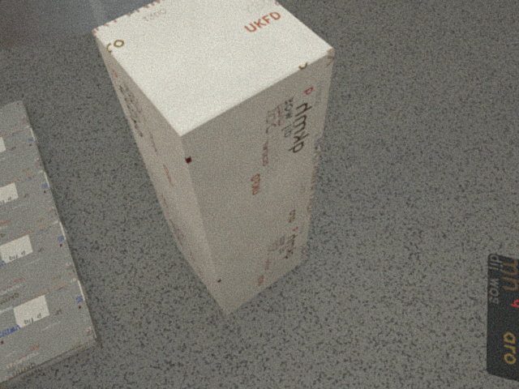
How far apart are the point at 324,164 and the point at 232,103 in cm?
23.4

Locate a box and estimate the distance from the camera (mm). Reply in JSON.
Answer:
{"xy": [225, 130], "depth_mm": 169}

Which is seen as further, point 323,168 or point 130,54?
point 323,168

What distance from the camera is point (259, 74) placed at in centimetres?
16.8

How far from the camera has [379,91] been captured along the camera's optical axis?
0.43 meters

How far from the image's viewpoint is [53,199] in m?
0.36

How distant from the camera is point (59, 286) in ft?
1.06

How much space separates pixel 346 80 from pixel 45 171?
0.895 feet

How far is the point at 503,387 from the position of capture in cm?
29.4

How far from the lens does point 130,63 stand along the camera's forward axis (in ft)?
0.57

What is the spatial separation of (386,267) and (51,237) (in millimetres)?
243

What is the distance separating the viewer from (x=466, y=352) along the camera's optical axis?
30.6 cm

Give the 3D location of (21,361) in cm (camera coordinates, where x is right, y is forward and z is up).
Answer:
(-15.0, 29.7, -10.5)

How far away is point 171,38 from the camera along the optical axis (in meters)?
0.18

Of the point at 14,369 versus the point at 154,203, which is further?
the point at 154,203

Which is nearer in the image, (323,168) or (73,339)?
(73,339)

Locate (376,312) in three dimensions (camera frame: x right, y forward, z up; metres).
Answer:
(0.080, 0.321, -0.080)

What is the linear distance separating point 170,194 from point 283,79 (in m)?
0.10
